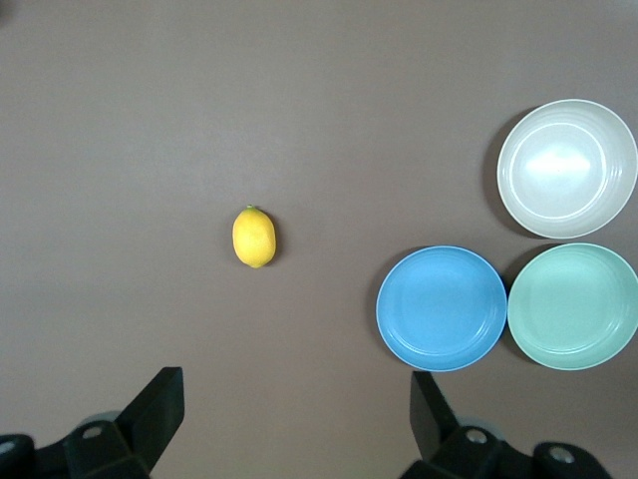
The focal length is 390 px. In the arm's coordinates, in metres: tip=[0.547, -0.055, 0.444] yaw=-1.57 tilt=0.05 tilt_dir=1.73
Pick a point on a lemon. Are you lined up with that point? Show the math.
Lemon: at (253, 229)
Going straight down, the gripper lands at: (330, 256)
Gap right in the picture ≈ -0.107 m
Gap up in the picture ≈ 0.048 m
Picture right, in the arm's axes = (cos(yaw), sin(yaw)) = (cos(-1.57), sin(-1.57)) = (0.001, -1.000)
Picture up, in the arm's axes = (-sin(yaw), cos(yaw)) = (1.000, 0.001)
Move = gap right × picture right + gap up × picture up = -0.107 × (0.001, -1.000) + 0.048 × (1.000, 0.001) = (0.048, 0.107) m
Goal = tip + move = (0.547, -0.055) + (0.048, 0.107) = (0.595, 0.052) m
Distance to move = √(0.048² + 0.107²) = 0.117 m
Lined up (within 0.02 m)? 0.117 ≥ 0.02, so no
